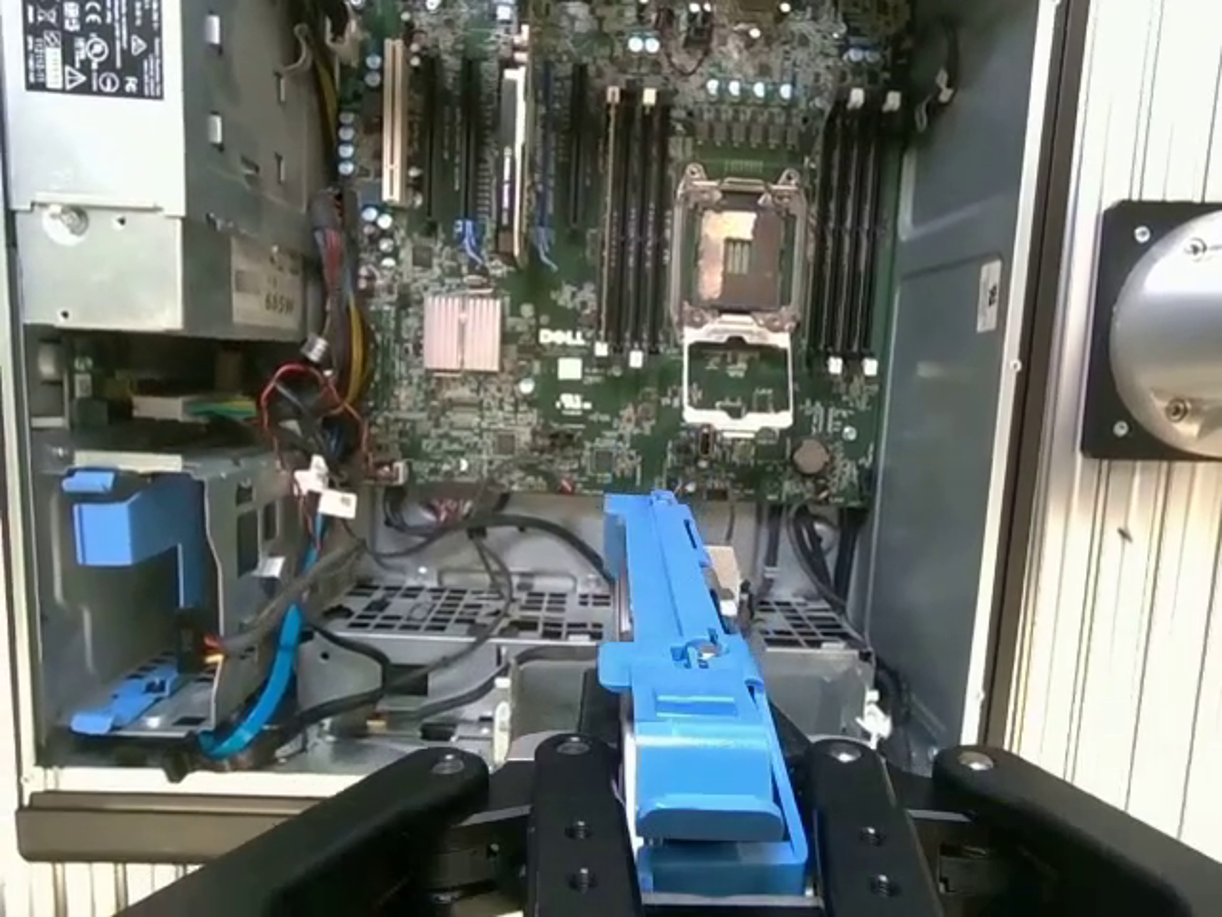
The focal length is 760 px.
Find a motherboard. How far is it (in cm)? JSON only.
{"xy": [625, 201], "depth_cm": 43.4}
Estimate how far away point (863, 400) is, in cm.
45.6
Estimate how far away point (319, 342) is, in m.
0.44
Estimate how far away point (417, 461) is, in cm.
45.7
